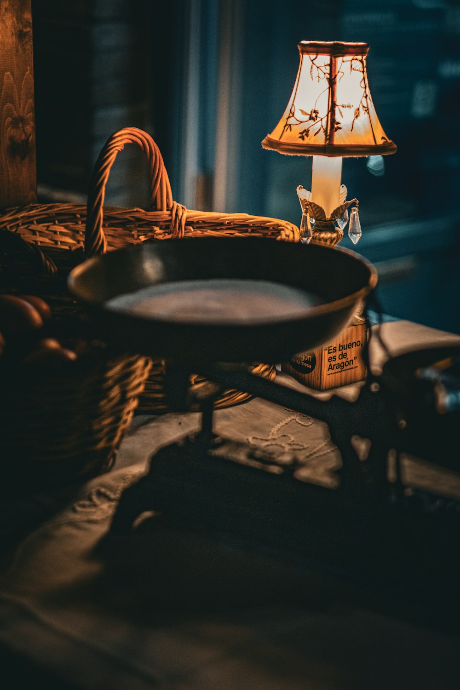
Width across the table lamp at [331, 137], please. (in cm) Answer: About 13.8 centimeters.
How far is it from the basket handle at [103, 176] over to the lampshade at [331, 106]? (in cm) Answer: About 27.4 centimeters.
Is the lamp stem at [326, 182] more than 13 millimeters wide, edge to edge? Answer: Yep.
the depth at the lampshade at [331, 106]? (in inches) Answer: About 47.2 inches.
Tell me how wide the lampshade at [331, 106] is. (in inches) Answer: About 4.6 inches.
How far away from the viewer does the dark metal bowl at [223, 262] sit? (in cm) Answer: About 105.4 centimeters.
